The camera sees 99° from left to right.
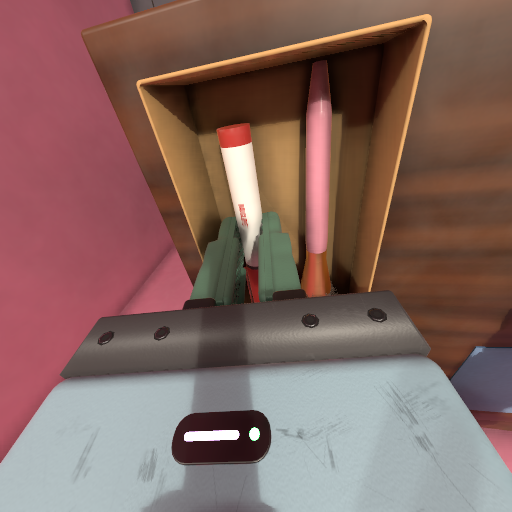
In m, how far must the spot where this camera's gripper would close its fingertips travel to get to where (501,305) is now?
0.20

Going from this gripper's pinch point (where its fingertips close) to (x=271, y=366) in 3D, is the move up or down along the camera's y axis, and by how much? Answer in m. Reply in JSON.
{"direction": "down", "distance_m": 0.043}

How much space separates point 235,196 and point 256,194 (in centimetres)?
1.2

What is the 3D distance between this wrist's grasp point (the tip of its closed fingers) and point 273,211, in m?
0.02

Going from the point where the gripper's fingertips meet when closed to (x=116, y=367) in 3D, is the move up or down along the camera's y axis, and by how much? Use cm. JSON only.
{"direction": "down", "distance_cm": 4.6}

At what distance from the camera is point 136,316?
0.234 feet

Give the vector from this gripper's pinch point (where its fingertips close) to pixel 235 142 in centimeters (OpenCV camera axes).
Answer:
(-0.8, -4.0, -4.4)

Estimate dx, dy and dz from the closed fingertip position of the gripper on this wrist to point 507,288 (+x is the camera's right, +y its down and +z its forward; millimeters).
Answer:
(188, 41, 9)

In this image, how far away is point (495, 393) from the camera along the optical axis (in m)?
0.24

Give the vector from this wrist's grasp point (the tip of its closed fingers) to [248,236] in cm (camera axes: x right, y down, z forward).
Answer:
(-0.3, 0.4, -1.2)

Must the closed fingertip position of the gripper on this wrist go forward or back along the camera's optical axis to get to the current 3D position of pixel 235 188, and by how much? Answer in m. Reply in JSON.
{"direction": "back", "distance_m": 0.030}

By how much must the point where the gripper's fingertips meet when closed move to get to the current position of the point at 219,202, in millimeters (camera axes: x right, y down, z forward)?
(-24, -22, 3)

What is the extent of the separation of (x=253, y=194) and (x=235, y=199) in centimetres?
1.1

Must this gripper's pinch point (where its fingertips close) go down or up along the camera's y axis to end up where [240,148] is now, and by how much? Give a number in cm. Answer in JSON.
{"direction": "up", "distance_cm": 3.8}

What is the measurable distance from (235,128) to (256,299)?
0.12 meters

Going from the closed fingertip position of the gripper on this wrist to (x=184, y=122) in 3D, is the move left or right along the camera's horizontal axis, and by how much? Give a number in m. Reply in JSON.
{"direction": "left", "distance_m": 0.036}

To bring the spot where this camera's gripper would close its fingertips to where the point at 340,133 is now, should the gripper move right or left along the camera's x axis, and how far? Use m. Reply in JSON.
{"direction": "right", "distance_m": 0.048}

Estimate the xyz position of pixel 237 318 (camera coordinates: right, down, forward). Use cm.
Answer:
(-0.5, 1.9, 6.5)

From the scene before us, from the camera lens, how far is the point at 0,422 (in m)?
0.36

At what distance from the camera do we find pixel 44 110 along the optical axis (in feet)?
1.43
